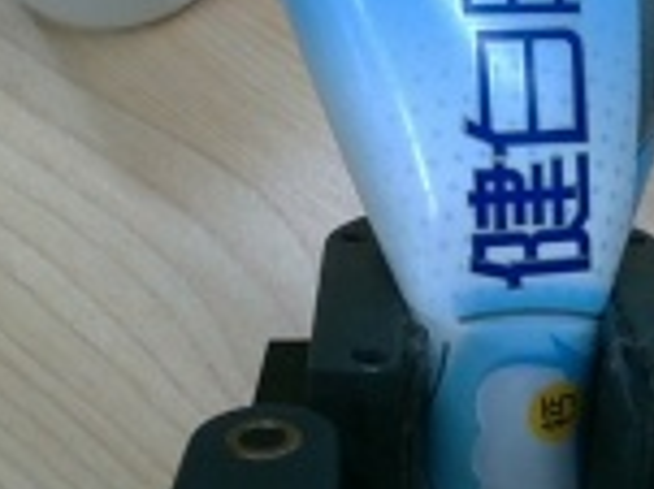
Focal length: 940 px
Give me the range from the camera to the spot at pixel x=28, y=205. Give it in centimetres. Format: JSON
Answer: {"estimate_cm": 23.1}
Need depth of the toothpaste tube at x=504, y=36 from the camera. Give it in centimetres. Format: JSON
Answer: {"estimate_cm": 7.4}
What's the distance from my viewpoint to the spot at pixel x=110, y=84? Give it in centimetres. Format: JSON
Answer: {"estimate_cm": 23.8}
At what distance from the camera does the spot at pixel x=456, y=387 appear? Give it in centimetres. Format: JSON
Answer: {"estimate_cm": 8.3}
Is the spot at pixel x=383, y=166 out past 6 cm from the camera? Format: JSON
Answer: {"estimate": true}
